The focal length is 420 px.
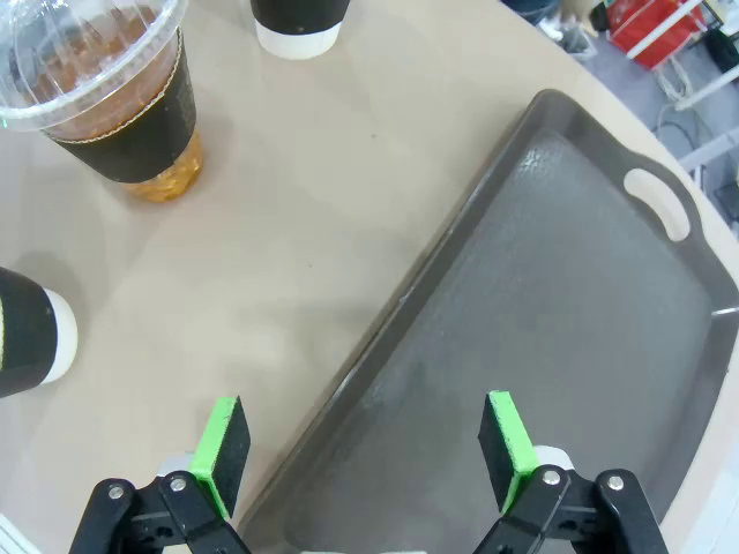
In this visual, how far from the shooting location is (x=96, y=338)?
221 mm

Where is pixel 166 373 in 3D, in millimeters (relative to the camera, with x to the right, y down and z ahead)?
(-122, 51, 227)

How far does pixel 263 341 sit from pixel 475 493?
169 mm

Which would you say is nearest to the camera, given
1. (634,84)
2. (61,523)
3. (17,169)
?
(61,523)

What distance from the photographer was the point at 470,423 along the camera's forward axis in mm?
253

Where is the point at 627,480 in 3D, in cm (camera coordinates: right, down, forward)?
(6.3, 4.7, 8.1)

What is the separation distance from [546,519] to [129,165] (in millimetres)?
204

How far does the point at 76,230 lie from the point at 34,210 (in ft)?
0.147

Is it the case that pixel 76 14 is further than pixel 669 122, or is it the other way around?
pixel 669 122

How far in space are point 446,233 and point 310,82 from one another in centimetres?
14.1

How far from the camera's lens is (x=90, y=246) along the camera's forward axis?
0.227 m

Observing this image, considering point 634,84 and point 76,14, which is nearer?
point 76,14

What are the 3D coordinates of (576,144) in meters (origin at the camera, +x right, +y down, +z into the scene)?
(0.162, -0.113, 0.290)

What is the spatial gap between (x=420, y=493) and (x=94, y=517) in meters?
0.211

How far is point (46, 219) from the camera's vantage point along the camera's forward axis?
22.2cm

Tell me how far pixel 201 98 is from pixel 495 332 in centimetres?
25.3

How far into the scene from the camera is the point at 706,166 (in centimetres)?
152.0

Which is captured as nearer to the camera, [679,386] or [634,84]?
[679,386]

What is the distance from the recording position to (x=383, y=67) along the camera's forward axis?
0.276 m

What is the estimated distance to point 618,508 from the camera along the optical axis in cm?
7.3

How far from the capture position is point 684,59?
1.716 meters

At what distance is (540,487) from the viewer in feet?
0.273

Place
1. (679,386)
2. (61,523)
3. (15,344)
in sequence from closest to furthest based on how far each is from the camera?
(15,344), (61,523), (679,386)
